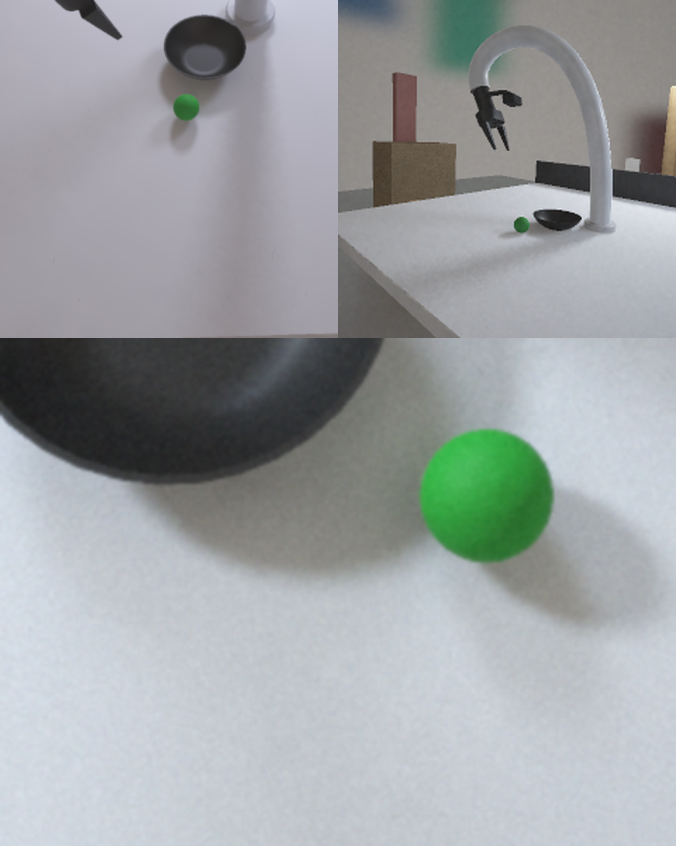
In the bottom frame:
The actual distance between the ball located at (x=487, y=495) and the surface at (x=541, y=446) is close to 5.6 cm.
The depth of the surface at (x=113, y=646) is 34.3 cm.
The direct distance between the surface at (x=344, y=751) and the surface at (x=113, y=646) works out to 8.3 cm.
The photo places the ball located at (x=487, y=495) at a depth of 30.8 cm.
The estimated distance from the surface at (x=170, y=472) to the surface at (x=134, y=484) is 3.6 cm.
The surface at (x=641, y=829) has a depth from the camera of 34.0 cm.
